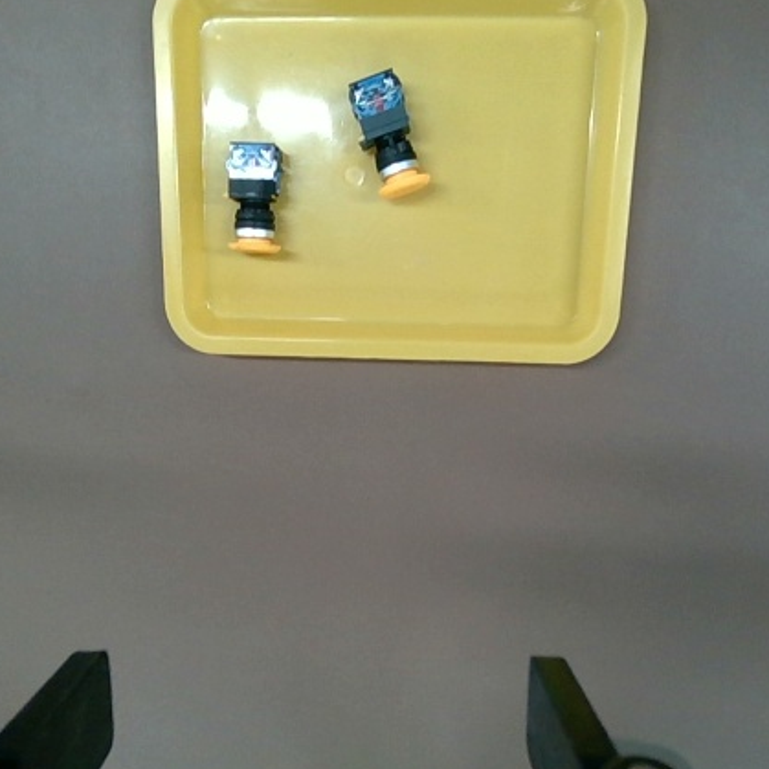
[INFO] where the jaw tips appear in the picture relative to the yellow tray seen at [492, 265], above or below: Below
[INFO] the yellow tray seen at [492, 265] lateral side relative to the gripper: Right
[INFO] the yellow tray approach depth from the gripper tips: 0.388 m
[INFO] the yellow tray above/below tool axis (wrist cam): Up 0.128 m
